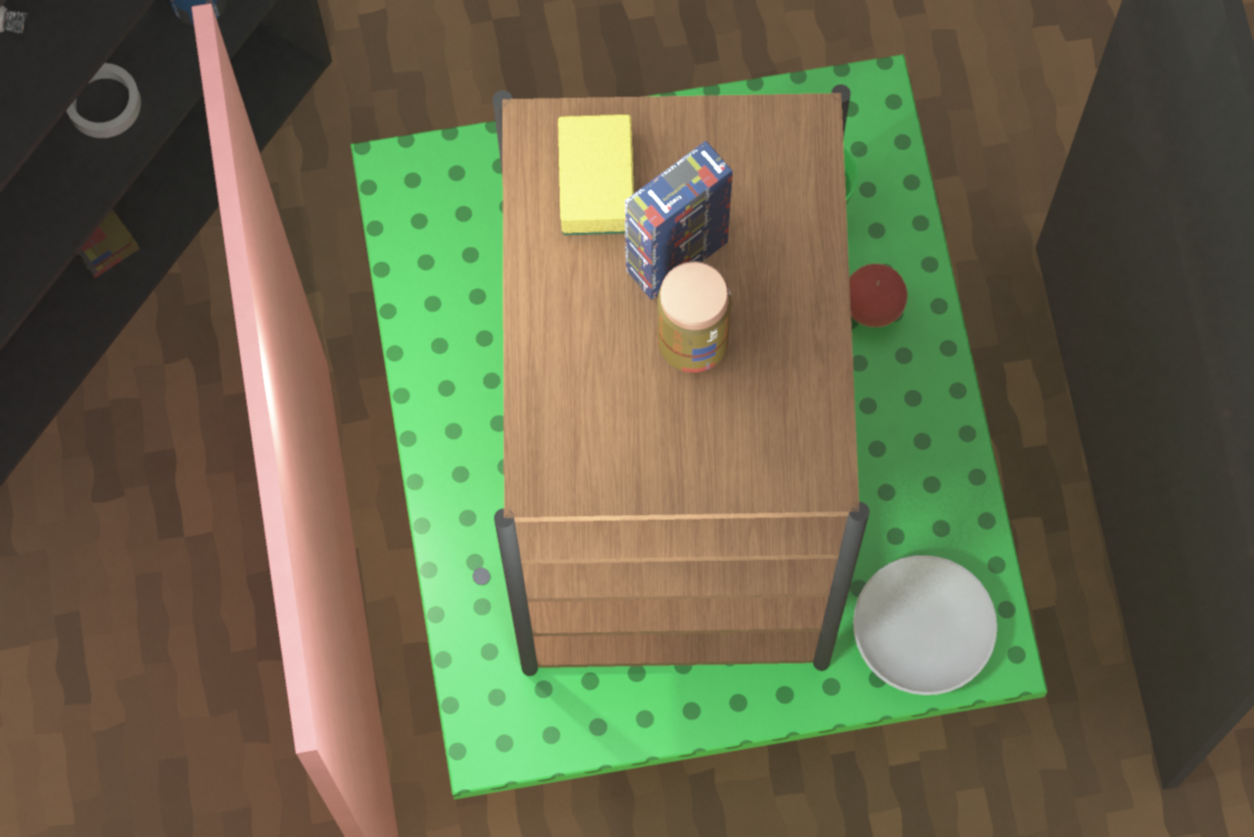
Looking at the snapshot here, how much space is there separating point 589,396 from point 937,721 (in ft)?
4.635

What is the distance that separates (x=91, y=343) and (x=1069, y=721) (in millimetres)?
1457

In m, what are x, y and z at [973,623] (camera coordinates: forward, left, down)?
(3.113, -0.378, 0.224)

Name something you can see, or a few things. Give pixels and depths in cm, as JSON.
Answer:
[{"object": "sponge", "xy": [595, 173], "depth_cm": 261.4}, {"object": "jar", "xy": [694, 317], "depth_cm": 247.9}]

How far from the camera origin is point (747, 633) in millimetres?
3109

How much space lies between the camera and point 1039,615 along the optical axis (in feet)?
12.801

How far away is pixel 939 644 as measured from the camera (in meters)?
3.114

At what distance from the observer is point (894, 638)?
3.116 m

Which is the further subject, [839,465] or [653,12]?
[653,12]

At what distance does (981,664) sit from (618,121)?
31.55 inches

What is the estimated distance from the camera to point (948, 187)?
4.100m

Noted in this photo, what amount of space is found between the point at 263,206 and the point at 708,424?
2.766 feet

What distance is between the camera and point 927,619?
10.244 ft

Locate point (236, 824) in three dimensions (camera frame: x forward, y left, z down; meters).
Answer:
(3.819, 0.523, 0.544)

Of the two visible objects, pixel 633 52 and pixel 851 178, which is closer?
pixel 851 178

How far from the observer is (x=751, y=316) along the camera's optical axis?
2612mm

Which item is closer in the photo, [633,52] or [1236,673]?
[1236,673]

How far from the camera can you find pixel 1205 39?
299.9cm
